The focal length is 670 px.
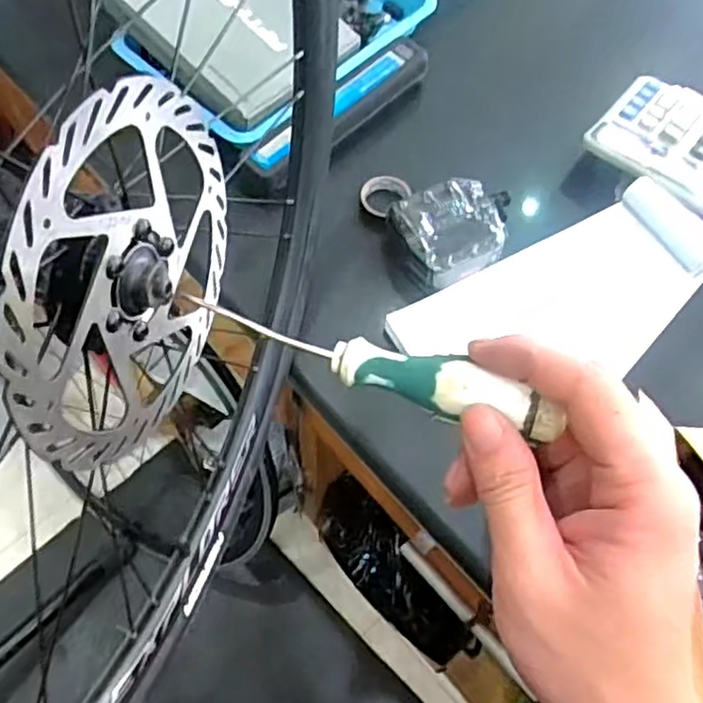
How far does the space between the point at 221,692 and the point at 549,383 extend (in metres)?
1.250

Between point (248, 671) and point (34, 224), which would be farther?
point (248, 671)

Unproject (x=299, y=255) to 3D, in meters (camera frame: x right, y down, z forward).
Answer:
(-0.045, -0.083, 0.584)

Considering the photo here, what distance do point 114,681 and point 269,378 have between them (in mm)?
253

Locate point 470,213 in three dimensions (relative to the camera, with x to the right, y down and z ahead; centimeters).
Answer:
(11.2, -12.9, 63.1)

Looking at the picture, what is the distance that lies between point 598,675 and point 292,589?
3.940ft

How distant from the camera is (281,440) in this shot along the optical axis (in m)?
1.132

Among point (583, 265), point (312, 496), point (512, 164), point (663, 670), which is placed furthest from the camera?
point (312, 496)

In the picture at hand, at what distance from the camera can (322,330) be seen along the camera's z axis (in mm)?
638

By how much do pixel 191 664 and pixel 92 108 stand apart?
1261mm

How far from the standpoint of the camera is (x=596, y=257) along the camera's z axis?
0.679 m

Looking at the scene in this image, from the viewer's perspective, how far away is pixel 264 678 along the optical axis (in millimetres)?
1276

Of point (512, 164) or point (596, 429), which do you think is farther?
point (512, 164)

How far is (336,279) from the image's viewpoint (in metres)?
0.663

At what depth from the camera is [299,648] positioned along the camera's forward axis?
129.8 cm

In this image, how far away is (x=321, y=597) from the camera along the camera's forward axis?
4.425 feet

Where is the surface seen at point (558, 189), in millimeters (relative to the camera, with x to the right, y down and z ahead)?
(228, -178, 742)

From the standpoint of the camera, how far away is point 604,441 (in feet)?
0.694

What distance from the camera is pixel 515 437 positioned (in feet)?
0.755

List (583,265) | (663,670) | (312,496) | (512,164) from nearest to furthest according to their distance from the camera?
(663,670) → (583,265) → (512,164) → (312,496)

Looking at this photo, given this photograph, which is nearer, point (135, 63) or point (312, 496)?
point (135, 63)

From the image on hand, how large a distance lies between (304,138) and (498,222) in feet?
0.696

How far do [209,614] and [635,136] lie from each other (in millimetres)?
1106
